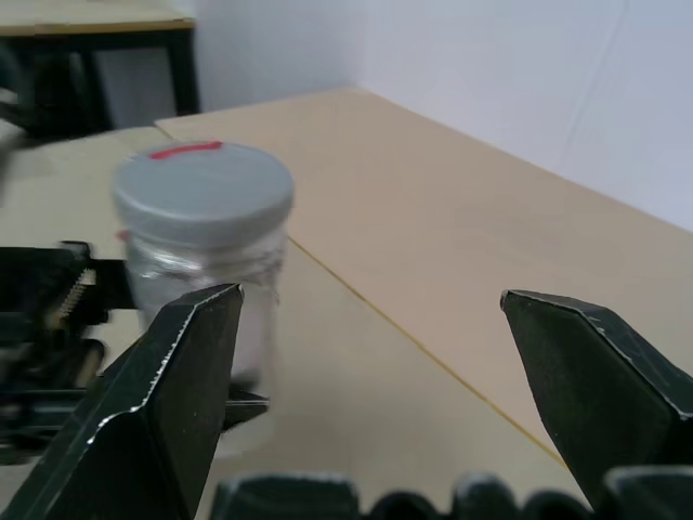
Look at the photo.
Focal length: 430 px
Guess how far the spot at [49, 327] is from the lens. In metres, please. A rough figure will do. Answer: 0.13
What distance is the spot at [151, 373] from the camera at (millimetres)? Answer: 61
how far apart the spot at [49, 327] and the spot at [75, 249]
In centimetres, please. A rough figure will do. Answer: 4
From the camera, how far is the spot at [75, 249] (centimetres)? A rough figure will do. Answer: 15
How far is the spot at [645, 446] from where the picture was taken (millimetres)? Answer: 60
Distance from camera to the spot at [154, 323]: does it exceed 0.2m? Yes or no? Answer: no
